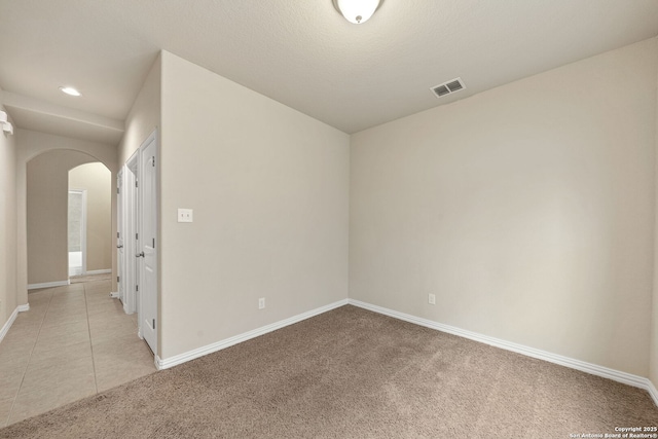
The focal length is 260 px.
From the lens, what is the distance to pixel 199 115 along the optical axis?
2.43 meters

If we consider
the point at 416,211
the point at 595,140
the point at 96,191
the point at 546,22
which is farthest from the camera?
the point at 96,191

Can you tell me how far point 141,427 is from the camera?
1.60 meters

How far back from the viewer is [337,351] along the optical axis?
101 inches

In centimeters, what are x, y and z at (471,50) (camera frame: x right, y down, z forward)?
(117, -138, 216)

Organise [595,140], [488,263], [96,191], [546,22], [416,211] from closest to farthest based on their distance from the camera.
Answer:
[546,22] → [595,140] → [488,263] → [416,211] → [96,191]

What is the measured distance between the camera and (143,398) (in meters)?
1.86

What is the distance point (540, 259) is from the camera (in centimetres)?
246

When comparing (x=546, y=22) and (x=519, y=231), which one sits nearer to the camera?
(x=546, y=22)

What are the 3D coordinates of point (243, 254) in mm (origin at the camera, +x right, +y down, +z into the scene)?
(-907, 369, 2779)

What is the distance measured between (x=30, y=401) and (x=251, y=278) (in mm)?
1719

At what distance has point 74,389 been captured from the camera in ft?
6.45

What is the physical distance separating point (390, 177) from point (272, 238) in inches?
69.8

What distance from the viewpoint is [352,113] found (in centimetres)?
340

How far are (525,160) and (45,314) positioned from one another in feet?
20.1

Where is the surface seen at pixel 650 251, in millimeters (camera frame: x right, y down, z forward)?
(2436, 242, 1995)

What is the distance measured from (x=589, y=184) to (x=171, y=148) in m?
3.57

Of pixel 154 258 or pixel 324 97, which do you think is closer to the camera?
pixel 154 258

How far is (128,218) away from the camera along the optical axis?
3.67 meters

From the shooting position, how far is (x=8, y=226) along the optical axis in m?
3.08

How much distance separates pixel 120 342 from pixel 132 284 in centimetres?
107

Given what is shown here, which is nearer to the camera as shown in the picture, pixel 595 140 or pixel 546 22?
pixel 546 22

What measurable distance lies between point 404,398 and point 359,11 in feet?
8.63
